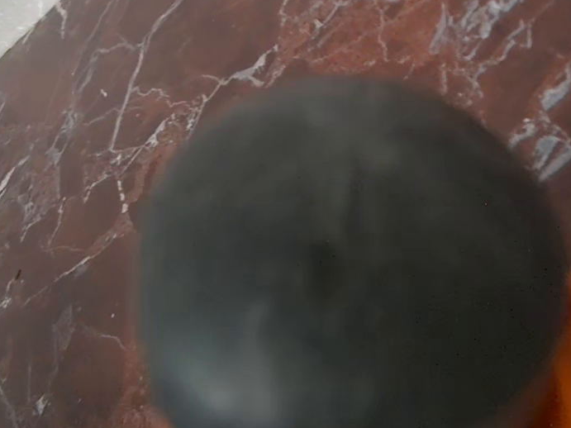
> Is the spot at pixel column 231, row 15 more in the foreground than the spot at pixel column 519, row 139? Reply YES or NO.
NO
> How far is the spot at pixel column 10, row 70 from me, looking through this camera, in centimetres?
Its depth is about 60.0 centimetres.
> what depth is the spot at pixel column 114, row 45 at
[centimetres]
44.1 centimetres or so.
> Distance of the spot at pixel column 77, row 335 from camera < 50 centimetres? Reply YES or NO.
YES
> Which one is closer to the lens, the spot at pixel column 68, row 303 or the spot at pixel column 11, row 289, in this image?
The closer one is the spot at pixel column 68, row 303.
